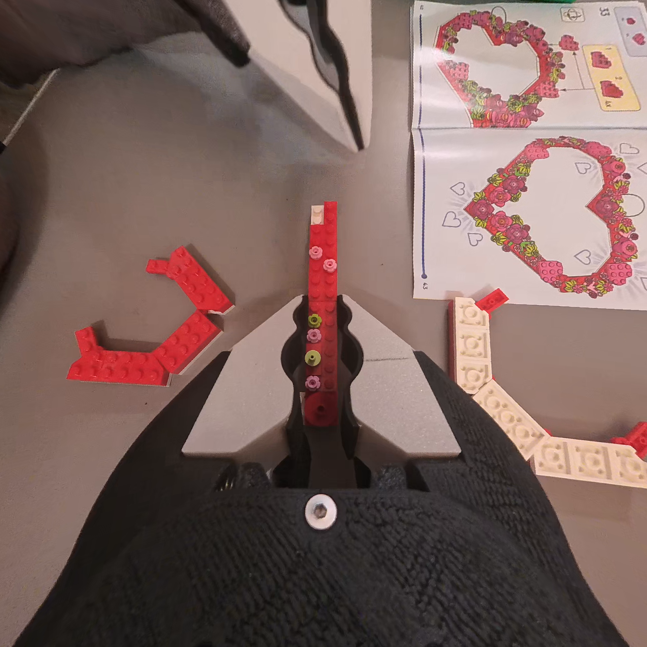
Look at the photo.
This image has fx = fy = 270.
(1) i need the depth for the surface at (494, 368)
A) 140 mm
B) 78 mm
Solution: A)
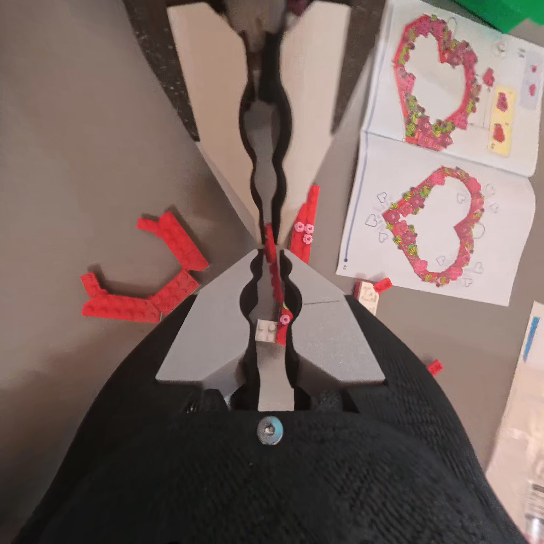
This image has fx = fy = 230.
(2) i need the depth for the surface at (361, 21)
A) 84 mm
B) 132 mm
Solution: A)
